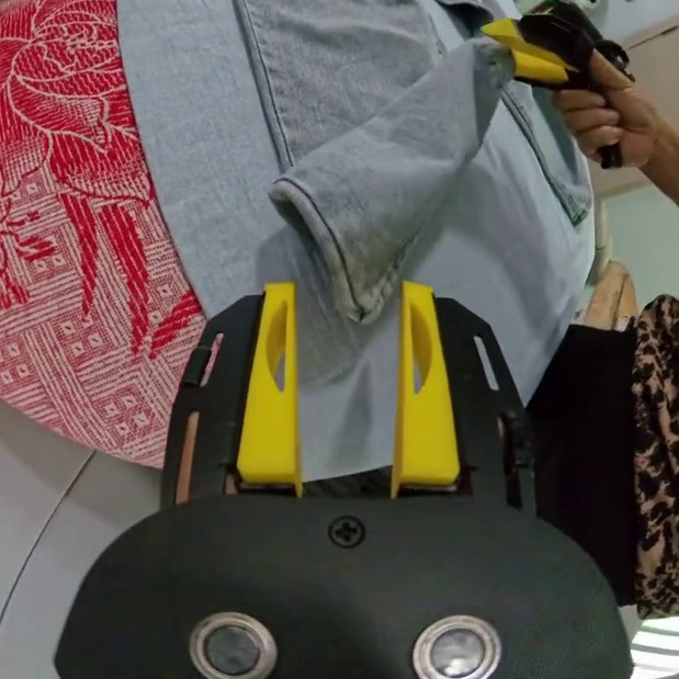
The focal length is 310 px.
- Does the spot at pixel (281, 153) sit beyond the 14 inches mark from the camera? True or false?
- False
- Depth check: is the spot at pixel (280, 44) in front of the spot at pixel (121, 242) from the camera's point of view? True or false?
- False
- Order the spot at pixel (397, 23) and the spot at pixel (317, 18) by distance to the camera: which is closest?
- The spot at pixel (317, 18)
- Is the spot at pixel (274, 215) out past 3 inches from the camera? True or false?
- True
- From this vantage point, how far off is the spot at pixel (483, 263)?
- 11.2 inches
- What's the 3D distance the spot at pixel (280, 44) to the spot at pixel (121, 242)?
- 8.2 inches
